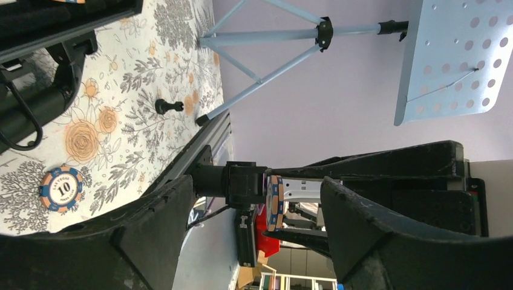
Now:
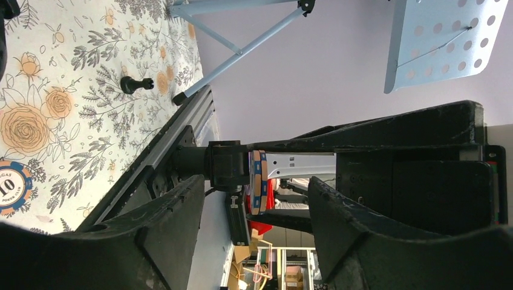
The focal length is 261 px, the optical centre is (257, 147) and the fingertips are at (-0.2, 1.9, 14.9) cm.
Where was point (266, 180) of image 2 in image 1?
[282, 201]
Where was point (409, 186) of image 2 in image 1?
[407, 210]
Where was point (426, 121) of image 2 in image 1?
[417, 155]
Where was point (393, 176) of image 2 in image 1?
[393, 200]
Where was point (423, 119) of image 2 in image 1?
[415, 154]
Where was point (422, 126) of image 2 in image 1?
[416, 159]
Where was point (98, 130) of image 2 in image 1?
[134, 145]
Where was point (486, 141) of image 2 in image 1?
[469, 174]
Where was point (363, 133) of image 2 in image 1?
[365, 164]
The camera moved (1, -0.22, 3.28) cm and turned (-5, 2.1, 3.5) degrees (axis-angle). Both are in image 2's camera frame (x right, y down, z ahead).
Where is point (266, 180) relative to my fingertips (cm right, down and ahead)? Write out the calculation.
Match in image 1: (282, 201)
Lens distortion: small
With the camera's turn undone = (282, 201) rotated by (5, -2.1, -3.5) degrees = (275, 176)
Disparity in x = 275 − 266 = 9 px, too small to triangulate
Estimated depth ≈ 16.2 cm
Right of the camera = (x − centre x) × depth / focal length = (266 − 257) × 16.2 / 261 = 0.6 cm
Down from the camera = (y − centre y) × depth / focal length = (180 − 147) × 16.2 / 261 = 2.0 cm
Offset = (right, down, depth) − fingertips = (0.6, 2.0, 16.2) − (-0.2, 1.9, 14.9) = (0.8, 0.1, 1.3) cm
Between the fingers? maybe
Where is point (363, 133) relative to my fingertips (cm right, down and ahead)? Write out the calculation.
Match in image 1: (365, 164)
Lens distortion: small
With the camera's turn undone = (365, 164) rotated by (5, -2.1, -3.5) degrees = (354, 135)
Disparity in x = 354 − 363 = -9 px, too small to triangulate
Estimated depth ≈ 14.8 cm
Right of the camera = (x − centre x) × depth / focal length = (363 − 257) × 14.8 / 261 = 6.0 cm
Down from the camera = (y − centre y) × depth / focal length = (133 − 147) × 14.8 / 261 = -0.8 cm
Offset = (right, down, depth) − fingertips = (6.0, -0.8, 14.8) − (-0.2, 1.9, 14.9) = (6.2, -2.7, -0.1) cm
Between the fingers? no
